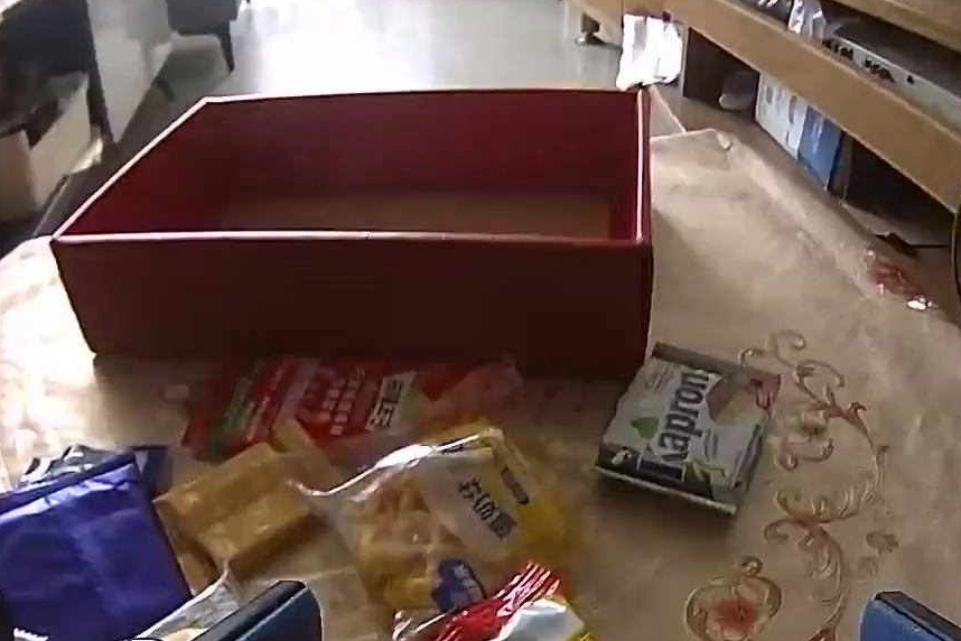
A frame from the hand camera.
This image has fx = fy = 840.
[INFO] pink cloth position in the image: Not in this picture
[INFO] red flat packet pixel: (353, 405)
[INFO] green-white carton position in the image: (687, 426)
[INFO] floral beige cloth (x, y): (821, 578)
